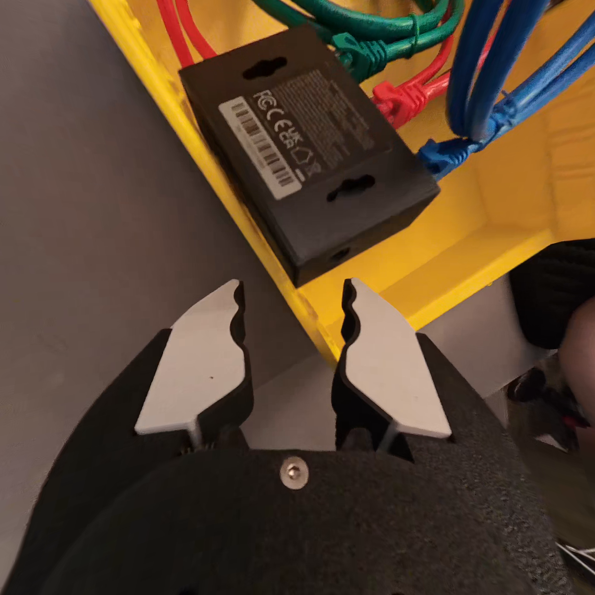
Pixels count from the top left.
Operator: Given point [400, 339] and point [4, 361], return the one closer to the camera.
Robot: Point [400, 339]
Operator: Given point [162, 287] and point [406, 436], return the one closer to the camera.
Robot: Point [406, 436]
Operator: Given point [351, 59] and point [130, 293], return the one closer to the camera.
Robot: Point [351, 59]
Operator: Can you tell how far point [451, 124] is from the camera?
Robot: 83 millimeters
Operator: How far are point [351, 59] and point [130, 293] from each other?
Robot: 194 millimeters
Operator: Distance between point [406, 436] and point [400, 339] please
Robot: 35 millimeters
